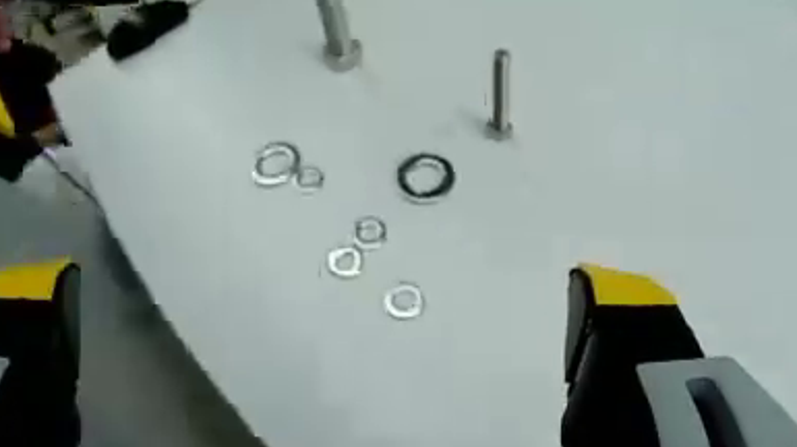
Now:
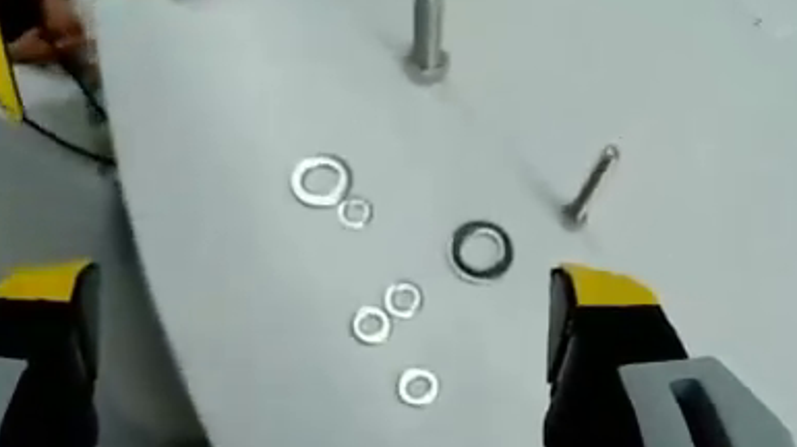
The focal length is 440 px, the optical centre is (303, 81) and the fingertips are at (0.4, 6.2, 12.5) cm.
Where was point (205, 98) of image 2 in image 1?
[162, 130]
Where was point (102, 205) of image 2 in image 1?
[92, 239]
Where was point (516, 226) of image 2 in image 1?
[449, 150]
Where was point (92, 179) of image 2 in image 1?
[80, 218]
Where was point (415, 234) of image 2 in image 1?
[364, 180]
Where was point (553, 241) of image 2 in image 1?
[485, 153]
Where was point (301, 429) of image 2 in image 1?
[304, 365]
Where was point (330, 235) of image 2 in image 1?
[291, 203]
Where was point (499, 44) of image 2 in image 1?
[404, 23]
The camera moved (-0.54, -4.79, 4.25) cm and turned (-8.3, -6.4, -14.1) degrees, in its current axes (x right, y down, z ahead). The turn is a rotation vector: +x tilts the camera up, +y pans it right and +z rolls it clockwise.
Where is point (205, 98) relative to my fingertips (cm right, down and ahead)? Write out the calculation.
In image 1: (162, 130)
Lens distortion: small
Without the rotation = (162, 130) rotated by (8.3, 6.4, 14.1) degrees = (214, 37)
Disparity in y = 37 − 98 = -61 px
Pixels from centre = 37 − 81 = -44 px
Depth = (focal length × move down − pixels from centre × move ahead) / disparity = (440 × (-4.79) − (-44) × 4.25) / (-61) = (-2107.6 − (-187)) / (-61) = -1920.6 / (-61) = 31.5 cm
Right of the camera = (x − centre x) × depth / focal length = (205 − 303) × 31.5 / 440 = -7.0 cm
Down from the camera = (y − centre y) × depth / focal length = (98 − 81) × 31.5 / 440 = 1.2 cm
Offset = (right, down, depth) − fingertips = (-7.0, 1.2, 31.5) − (0.4, 6.2, 12.5) = (-7.4, -5.0, 19.0) cm
Would closing now pinch that exact spot? no
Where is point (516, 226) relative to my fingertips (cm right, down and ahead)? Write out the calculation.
In image 1: (449, 150)
Lens distortion: too large to triangulate
Depth ≈ 20.8 cm
Right of the camera ≈ 11.5 cm
Down from the camera ≈ 7.8 cm
Offset = (right, down, depth) − fingertips = (11.5, 7.8, 20.8) − (0.4, 6.2, 12.5) = (11.1, 1.6, 8.3) cm
Would closing now pinch that exact spot? no
